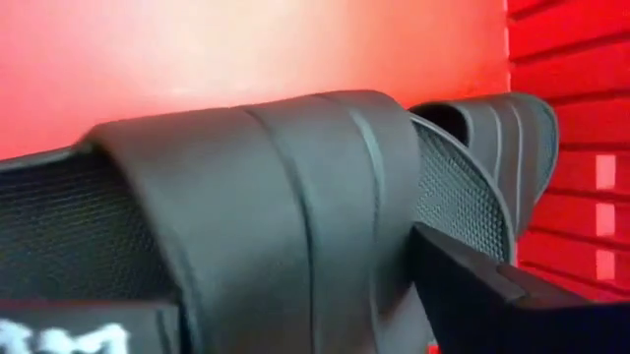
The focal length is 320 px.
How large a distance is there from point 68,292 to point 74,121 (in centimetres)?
7.2

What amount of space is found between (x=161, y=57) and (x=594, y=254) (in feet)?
0.94

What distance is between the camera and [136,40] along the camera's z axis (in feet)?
0.41

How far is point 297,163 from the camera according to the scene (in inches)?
3.01

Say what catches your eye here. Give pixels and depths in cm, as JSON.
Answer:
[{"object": "black slide", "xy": [245, 246], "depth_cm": 6.8}]

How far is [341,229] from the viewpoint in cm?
8.2

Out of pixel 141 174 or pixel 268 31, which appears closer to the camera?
pixel 141 174

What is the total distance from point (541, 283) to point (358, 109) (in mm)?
60

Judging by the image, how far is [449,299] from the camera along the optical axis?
0.253 feet

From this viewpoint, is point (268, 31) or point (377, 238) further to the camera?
point (268, 31)

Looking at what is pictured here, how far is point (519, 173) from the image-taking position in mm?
164

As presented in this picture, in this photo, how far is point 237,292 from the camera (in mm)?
63

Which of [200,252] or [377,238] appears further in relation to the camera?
[377,238]

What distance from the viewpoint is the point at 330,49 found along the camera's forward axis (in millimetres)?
169

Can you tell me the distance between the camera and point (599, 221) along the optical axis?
0.687ft

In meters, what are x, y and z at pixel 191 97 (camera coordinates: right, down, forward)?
(-0.054, -0.035, 0.138)

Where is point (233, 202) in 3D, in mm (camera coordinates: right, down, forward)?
(-18, 5, 68)

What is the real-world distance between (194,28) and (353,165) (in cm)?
10.2
